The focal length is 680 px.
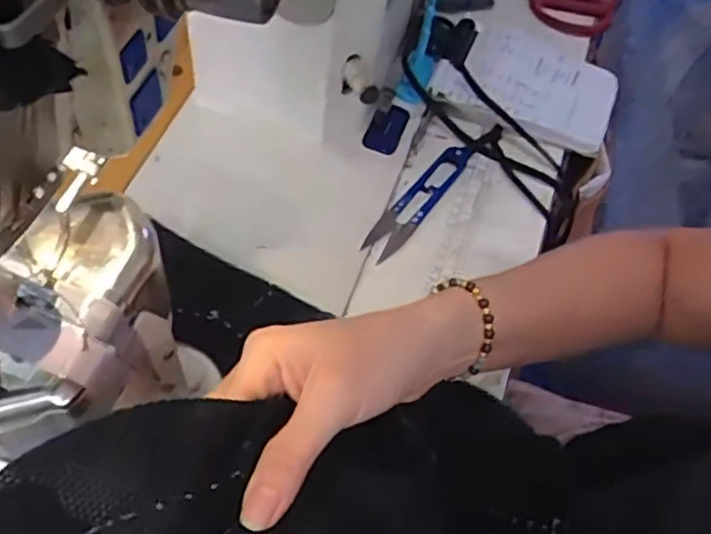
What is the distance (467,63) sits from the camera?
0.56 m

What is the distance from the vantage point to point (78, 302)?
0.24m

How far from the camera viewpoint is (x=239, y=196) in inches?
18.94

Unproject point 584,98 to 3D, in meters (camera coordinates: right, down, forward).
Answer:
(0.192, -0.141, 0.566)

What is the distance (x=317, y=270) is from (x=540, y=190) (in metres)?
0.19

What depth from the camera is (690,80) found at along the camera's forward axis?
103.5 cm

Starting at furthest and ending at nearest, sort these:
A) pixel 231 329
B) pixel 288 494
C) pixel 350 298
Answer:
1. pixel 350 298
2. pixel 231 329
3. pixel 288 494

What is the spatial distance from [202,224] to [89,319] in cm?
22.9

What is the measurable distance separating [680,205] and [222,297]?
65.3cm

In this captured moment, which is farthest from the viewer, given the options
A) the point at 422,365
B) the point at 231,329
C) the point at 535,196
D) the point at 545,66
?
the point at 545,66

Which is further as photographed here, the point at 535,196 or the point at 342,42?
the point at 535,196

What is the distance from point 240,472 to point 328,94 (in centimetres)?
30.8

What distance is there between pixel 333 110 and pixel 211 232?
132 millimetres

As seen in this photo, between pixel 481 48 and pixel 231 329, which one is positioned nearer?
pixel 231 329

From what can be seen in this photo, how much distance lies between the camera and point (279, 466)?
25.8 cm

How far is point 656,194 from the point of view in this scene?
0.83m

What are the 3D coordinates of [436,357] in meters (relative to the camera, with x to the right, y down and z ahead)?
(0.037, 0.042, 0.311)

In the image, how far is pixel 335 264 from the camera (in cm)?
47.9

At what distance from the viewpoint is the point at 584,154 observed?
0.54 metres

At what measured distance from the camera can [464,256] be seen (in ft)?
1.59

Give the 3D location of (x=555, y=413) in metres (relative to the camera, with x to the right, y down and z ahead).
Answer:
(0.182, 0.133, 0.612)

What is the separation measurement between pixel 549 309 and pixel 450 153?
20.2 cm
